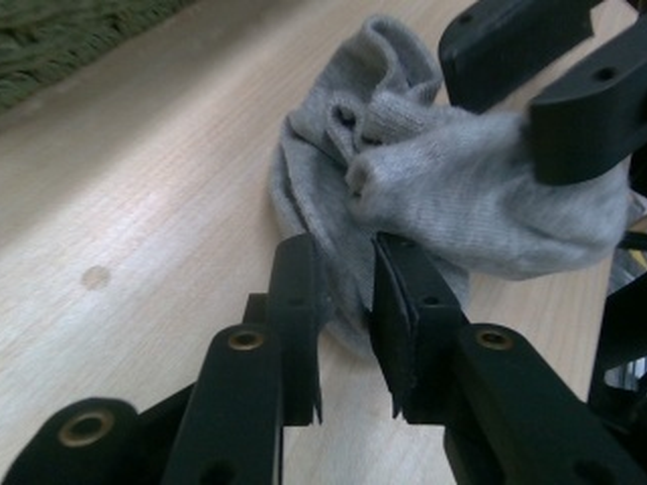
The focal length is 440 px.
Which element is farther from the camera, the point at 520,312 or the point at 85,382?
the point at 520,312

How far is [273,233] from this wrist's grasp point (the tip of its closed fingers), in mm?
29

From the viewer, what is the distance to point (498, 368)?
0.201 ft

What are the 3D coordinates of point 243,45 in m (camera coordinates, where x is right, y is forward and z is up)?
(-0.029, 0.157, 0.071)

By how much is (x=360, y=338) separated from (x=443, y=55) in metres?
0.071

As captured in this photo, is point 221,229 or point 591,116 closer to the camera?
point 591,116

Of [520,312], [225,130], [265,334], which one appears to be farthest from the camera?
[520,312]

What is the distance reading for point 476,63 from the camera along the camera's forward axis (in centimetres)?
9.9

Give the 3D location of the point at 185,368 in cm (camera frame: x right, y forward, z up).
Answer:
(-3.4, 10.7, -3.1)

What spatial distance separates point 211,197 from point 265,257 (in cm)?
2.4

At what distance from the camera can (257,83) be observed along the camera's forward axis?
153 mm

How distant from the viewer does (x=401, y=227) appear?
0.096 meters

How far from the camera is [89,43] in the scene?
12.1 cm

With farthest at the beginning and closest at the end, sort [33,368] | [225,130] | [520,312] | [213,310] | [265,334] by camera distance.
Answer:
[520,312] → [225,130] → [213,310] → [33,368] → [265,334]

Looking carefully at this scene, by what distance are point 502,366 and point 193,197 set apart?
9.5 cm

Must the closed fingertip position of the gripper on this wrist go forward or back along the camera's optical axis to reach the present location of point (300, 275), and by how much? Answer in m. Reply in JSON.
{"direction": "back", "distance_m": 0.032}

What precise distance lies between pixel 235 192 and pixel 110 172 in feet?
0.116

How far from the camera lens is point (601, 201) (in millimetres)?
107

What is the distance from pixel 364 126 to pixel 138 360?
0.077 meters

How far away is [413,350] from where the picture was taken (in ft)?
0.238

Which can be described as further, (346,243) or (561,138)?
(346,243)

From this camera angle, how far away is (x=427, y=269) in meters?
0.084

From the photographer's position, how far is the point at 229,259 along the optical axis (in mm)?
123

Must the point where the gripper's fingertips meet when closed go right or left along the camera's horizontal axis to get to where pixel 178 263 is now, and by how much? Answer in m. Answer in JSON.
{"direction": "left", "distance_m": 0.044}

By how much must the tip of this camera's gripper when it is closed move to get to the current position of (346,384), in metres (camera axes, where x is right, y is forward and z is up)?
(0.002, 0.010, -0.033)

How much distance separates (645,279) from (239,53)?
1.197ft

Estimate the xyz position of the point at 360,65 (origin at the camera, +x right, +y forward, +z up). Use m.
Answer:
(0.010, 0.115, 0.046)
